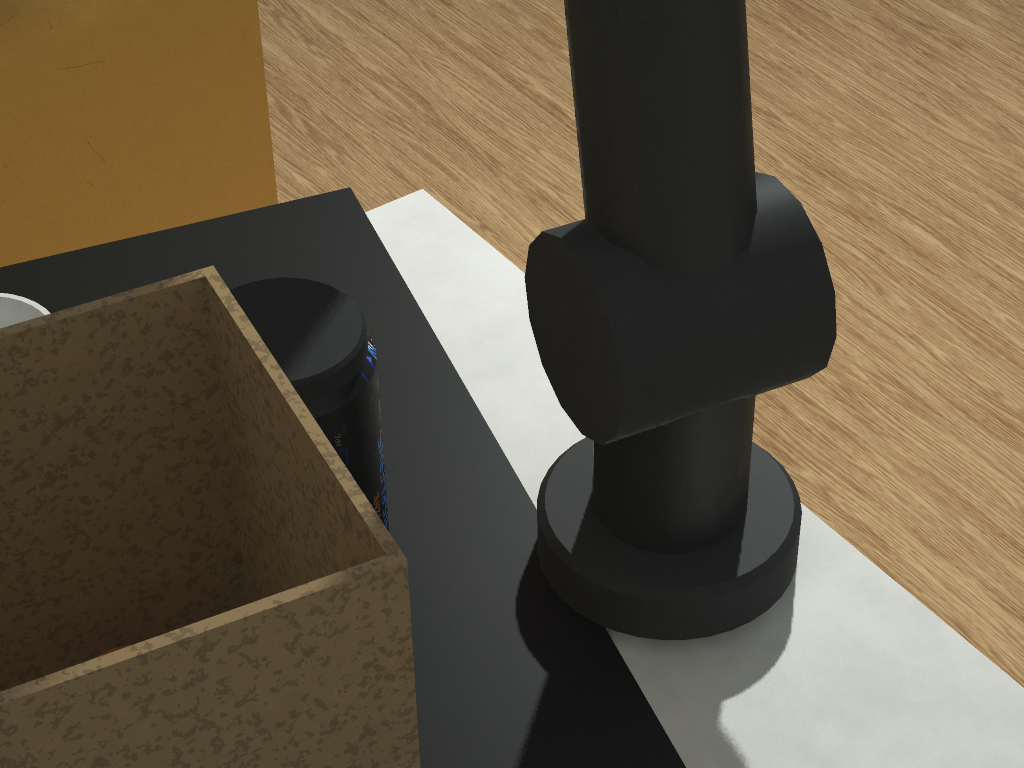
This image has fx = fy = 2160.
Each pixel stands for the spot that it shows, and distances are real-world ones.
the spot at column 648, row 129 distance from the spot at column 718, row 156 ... 3.4 centimetres.
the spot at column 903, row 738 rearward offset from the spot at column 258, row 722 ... 20.3 centimetres.
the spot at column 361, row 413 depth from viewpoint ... 100.6 centimetres.
